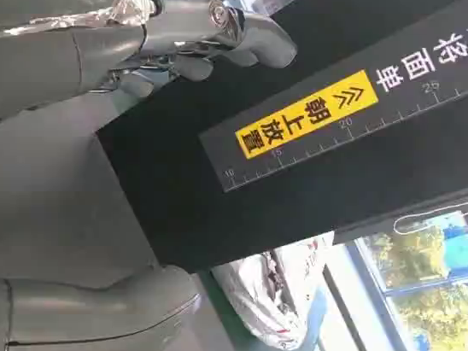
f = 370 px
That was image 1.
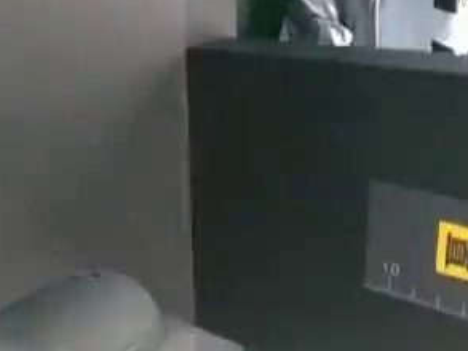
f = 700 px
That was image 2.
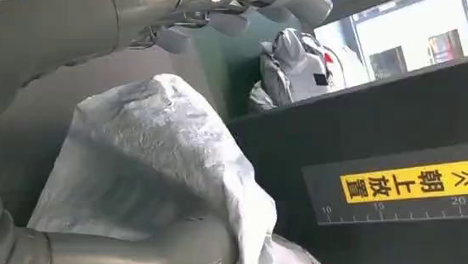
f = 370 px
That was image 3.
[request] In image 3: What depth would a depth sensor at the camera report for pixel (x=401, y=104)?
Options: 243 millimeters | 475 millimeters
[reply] 243 millimeters
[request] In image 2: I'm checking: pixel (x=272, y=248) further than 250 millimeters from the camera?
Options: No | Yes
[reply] Yes
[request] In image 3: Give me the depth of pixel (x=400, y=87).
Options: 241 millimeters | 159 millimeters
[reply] 241 millimeters
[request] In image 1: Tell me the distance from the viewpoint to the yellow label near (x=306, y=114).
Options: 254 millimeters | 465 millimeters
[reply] 254 millimeters
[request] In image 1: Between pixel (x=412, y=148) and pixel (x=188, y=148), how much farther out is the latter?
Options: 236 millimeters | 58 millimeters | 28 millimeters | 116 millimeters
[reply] 58 millimeters
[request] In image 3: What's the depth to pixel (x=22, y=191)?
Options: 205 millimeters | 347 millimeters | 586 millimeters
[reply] 205 millimeters
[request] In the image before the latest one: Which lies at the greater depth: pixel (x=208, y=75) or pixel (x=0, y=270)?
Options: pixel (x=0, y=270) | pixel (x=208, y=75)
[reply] pixel (x=208, y=75)
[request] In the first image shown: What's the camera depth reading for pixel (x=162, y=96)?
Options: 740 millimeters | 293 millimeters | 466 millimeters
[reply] 293 millimeters
